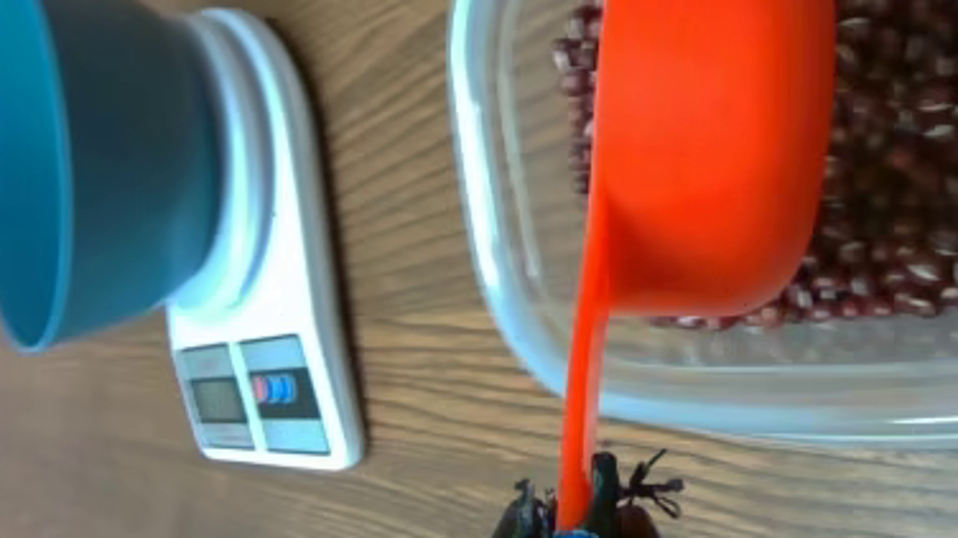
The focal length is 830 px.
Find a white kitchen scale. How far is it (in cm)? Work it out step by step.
Location: (256, 312)
Opposite edges: (210, 11), (278, 465)
Apparent size = sqrt((278 - 210)**2 + (465 - 11)**2) = 459 px
True size ~ 21.0 cm
Depth = focal length * true size / apparent size = 830 * 21.0 / 459 = 38.0 cm
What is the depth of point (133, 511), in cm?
57.7
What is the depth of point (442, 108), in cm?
31.2
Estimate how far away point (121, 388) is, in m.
0.58
